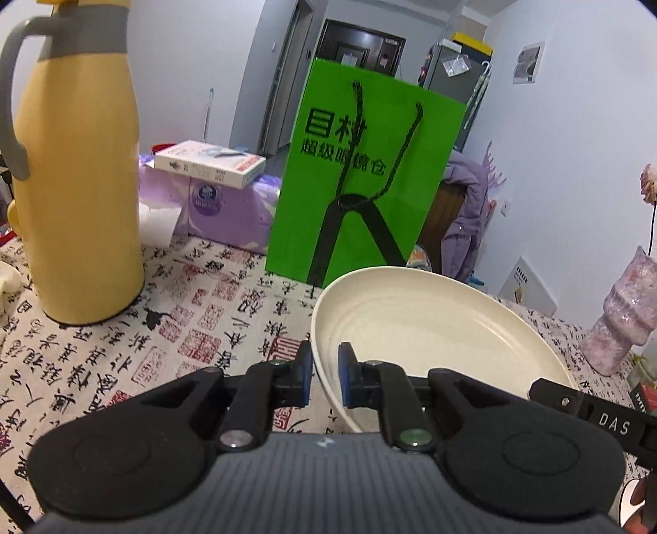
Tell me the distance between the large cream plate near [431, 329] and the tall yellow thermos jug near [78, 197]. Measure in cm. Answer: About 30.5 cm, straight-line.
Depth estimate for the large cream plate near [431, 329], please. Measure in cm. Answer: Roughly 22.4 cm from the viewpoint.
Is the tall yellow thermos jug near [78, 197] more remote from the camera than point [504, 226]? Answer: No.
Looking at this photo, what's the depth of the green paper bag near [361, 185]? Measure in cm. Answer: Roughly 33.8 cm.
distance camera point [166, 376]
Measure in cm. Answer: 23.7 cm, roughly.
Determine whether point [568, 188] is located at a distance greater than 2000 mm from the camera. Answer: No.
